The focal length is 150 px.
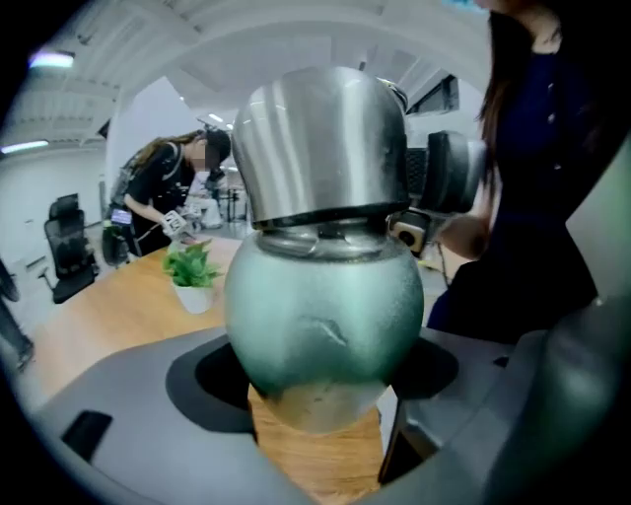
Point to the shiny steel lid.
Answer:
(324, 148)

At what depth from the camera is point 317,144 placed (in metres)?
0.04
